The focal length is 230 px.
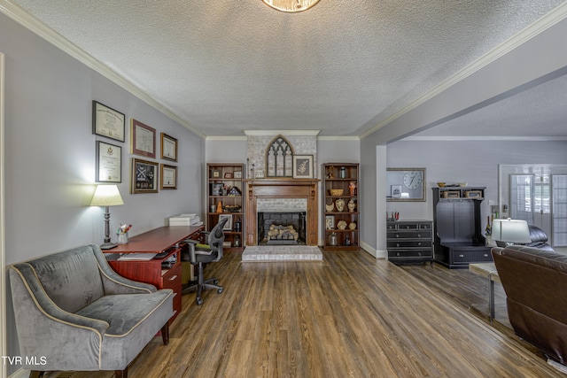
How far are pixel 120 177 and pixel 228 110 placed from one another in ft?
5.80

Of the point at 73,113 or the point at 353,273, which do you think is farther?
the point at 353,273

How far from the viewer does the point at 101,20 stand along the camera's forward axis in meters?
1.66

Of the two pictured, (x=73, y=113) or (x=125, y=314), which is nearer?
(x=125, y=314)

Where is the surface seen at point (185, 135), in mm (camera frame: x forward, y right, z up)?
(4367, -1873, 1034)

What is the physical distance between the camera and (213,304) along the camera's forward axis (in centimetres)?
274

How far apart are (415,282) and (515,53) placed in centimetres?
290

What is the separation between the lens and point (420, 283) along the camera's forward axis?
332 centimetres

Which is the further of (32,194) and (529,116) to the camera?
(529,116)

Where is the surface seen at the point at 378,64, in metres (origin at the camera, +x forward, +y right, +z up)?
(2.21, 0.92, 1.21)

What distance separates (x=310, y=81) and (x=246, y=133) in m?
2.57

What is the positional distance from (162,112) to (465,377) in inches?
176

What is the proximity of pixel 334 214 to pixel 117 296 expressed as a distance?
429cm

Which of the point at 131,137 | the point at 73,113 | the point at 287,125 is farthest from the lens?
the point at 287,125

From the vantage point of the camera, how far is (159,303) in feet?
6.02

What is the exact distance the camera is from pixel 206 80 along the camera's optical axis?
257 centimetres

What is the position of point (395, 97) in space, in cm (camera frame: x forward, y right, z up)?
(306, 150, 122)

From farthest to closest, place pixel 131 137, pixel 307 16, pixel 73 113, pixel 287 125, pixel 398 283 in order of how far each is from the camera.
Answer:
pixel 287 125, pixel 398 283, pixel 131 137, pixel 73 113, pixel 307 16

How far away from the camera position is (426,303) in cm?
278

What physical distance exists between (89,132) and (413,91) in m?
3.61

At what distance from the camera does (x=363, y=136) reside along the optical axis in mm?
5211

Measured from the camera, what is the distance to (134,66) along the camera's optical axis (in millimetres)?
2301

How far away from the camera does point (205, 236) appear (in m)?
3.74
